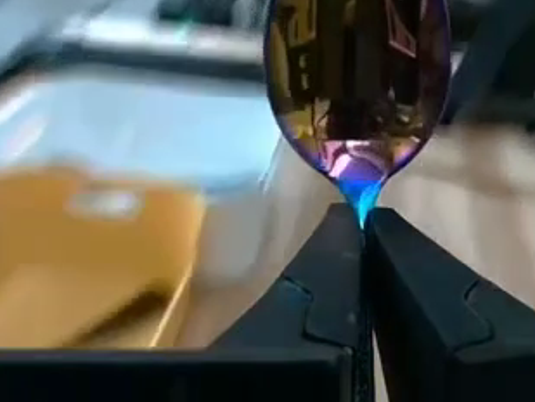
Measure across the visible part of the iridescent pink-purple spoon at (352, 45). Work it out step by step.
True size: about 3.6 cm
Opposite edges: (264, 45), (449, 45)
Size in the image = 449 - 264 = 185 px
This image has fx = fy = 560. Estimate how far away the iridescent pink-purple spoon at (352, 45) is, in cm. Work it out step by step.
Distance from the camera = focal length * true size / size in the image = 560 * 3.6 / 185 = 10.9 cm
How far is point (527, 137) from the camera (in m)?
0.59
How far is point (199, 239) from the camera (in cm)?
33.0
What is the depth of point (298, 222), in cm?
44.1
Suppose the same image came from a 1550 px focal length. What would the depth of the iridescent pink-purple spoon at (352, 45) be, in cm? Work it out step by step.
Distance from the camera = focal length * true size / size in the image = 1550 * 3.6 / 185 = 30.2 cm
